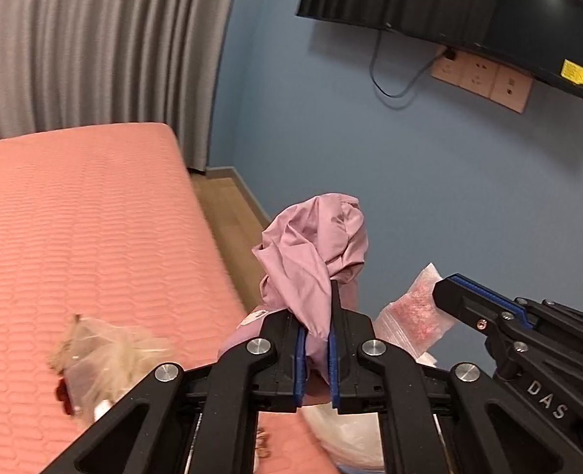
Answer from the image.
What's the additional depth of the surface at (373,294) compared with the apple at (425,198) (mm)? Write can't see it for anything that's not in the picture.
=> can't see it
Find the bunched purple garment and give the pixel. Write can't see it for anything that's not in the picture.
=> (313,254)
